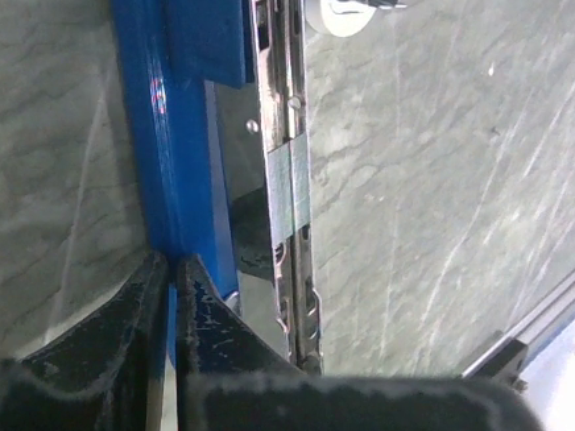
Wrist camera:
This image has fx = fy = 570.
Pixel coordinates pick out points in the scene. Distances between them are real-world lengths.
**How much is the distance from the point at [451, 287] to the point at [52, 53]?**
Straight line: 26.3 centimeters.

**How much is the distance from the point at [69, 301] to the point at [202, 108]?**
Straight line: 5.9 centimeters.

**How much is the distance from the point at [491, 214] to the point at [238, 291]?**
Straight line: 20.9 centimeters.

**Which lies at a shorter distance from the camera: the point at [226, 227] or the point at [491, 214]?**
Going with the point at [226, 227].

**At what distance from the camera does the point at [202, 108] appear?**
Estimated at 12.9 centimeters.

**Tell me the distance between the camera and the point at [69, 301].**
13.8 centimeters or so.

